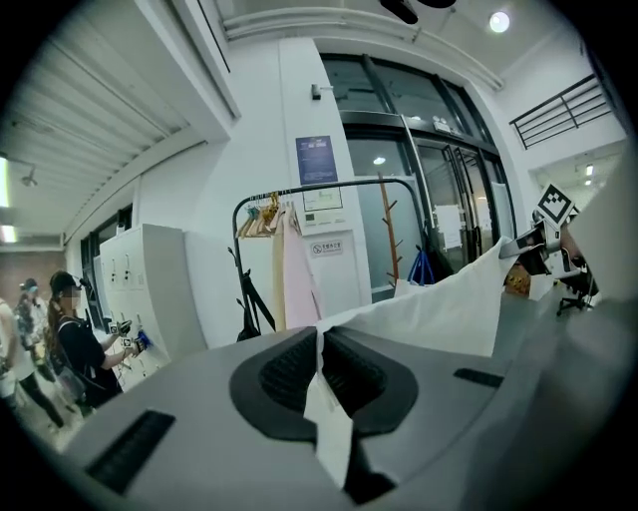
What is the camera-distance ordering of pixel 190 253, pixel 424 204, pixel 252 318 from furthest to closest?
pixel 424 204 > pixel 190 253 > pixel 252 318

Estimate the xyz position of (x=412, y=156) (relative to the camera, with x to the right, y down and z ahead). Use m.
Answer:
(1.162, -1.225, 1.530)

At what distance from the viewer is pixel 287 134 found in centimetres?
113.8

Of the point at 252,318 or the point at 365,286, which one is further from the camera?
the point at 365,286

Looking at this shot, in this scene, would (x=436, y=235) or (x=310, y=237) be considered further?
(x=436, y=235)

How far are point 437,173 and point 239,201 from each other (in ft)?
8.01

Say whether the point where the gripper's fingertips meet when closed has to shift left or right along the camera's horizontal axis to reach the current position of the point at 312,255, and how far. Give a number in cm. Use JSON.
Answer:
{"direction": "left", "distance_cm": 6.8}

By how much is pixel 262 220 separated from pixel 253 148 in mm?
1031

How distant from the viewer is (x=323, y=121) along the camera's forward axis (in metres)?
1.15

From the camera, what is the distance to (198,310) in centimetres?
114.4

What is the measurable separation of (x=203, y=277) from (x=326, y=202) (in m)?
1.27

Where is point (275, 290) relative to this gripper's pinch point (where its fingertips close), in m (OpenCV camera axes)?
(-0.178, 0.091, 0.447)

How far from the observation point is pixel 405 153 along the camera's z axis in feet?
5.28

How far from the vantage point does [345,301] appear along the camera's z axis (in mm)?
1245

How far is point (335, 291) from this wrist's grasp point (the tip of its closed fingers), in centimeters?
116.7

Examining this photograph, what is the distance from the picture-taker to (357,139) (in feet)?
5.17

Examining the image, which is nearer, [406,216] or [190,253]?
[190,253]

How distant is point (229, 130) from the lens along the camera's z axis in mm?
1093

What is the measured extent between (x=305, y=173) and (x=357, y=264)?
875 mm

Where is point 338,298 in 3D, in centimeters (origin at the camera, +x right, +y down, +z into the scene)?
(15.8, 38.7, 124.1)

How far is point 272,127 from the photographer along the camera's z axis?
1136 mm

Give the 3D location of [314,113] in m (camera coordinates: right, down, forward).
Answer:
(-0.051, -1.352, 1.143)

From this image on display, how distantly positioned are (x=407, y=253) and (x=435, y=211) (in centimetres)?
69.9

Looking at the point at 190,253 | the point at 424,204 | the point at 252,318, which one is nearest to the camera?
the point at 252,318

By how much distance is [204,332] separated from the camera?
3.772ft

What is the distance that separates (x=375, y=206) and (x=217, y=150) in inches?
68.74

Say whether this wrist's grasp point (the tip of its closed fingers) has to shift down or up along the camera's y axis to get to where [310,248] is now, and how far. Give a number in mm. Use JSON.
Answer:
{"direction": "up", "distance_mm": 97}
